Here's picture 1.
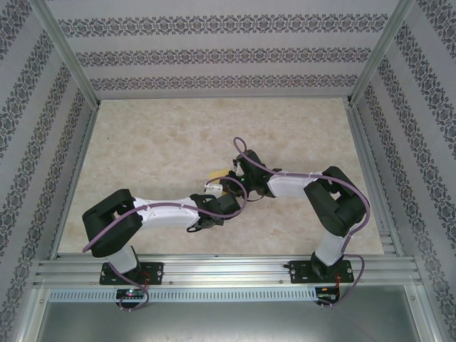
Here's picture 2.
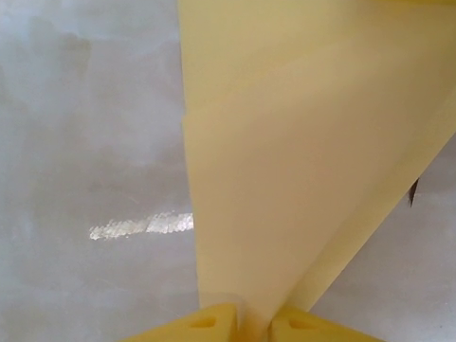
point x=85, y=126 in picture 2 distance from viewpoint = 12.1 centimeters
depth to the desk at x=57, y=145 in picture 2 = 12.2 centimeters
